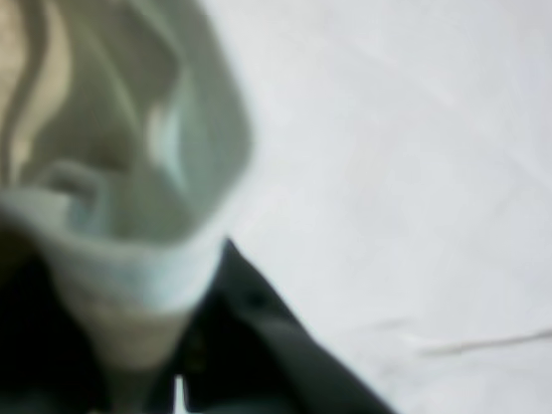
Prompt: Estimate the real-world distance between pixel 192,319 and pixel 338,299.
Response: 0.078 m.

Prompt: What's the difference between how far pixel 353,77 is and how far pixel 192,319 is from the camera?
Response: 0.058 m.

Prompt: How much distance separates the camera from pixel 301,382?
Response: 0.070 m.

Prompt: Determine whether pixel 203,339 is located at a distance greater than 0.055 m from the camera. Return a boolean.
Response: True

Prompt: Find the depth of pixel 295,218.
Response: 0.146 m.

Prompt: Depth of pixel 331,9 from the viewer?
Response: 0.140 m.

